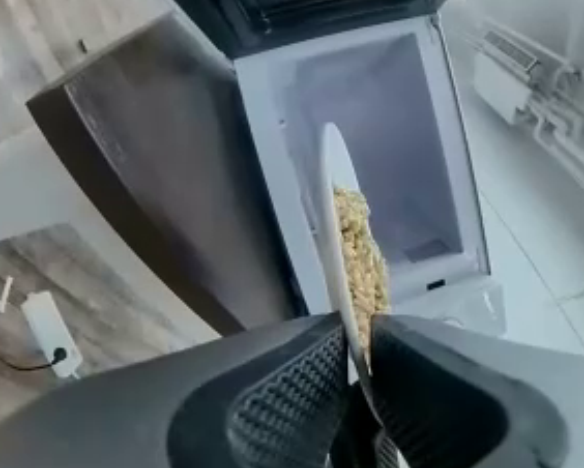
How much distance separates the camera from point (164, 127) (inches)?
Looks like 7.9 inches.

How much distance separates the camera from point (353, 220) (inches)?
Looks like 5.4 inches.

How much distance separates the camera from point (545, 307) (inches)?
Looks like 70.6 inches.

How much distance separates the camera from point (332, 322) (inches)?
Looks like 4.3 inches.

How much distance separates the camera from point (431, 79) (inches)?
Looks like 11.5 inches.

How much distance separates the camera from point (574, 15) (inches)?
Looks like 61.5 inches.

